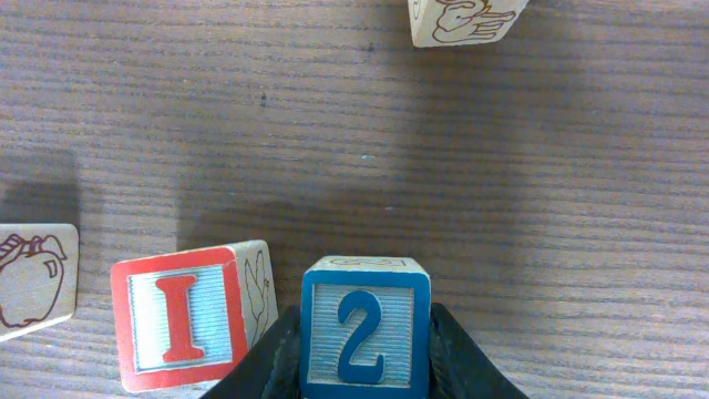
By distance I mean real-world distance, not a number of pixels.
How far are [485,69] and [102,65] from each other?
0.413 ft

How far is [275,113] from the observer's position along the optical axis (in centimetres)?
11.6

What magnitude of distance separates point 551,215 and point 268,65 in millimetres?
103

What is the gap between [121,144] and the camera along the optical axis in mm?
116

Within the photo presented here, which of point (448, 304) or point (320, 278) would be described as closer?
point (320, 278)

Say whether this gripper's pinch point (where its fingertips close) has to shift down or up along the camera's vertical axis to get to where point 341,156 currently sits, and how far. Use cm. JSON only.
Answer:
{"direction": "up", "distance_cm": 4.8}

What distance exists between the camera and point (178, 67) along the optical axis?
117 mm

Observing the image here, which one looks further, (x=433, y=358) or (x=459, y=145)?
(x=459, y=145)

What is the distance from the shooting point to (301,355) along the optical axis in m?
0.078

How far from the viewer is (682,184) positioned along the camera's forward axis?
0.373 ft

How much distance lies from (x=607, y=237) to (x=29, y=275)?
0.553 feet

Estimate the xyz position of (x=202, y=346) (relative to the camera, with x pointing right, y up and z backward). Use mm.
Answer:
(-36, -34, -82)

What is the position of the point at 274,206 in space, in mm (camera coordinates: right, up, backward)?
(-26, -2, -114)

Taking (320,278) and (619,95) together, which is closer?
(320,278)

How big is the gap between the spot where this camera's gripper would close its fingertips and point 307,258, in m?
0.028

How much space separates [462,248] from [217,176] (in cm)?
8.1

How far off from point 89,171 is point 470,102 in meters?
0.125

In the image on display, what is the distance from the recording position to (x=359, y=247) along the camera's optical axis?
0.372 ft

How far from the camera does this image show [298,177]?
115 millimetres

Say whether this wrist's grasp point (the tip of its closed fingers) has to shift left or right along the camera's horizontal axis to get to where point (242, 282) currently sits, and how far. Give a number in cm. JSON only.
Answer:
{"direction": "left", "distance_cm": 2.6}

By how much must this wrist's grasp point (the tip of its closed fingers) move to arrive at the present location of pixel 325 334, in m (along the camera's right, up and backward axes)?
(-0.006, 0.004, 0.017)

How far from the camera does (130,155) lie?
116 mm

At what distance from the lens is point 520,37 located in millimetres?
117

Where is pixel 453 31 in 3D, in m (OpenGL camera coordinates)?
(0.029, 0.051, -0.108)
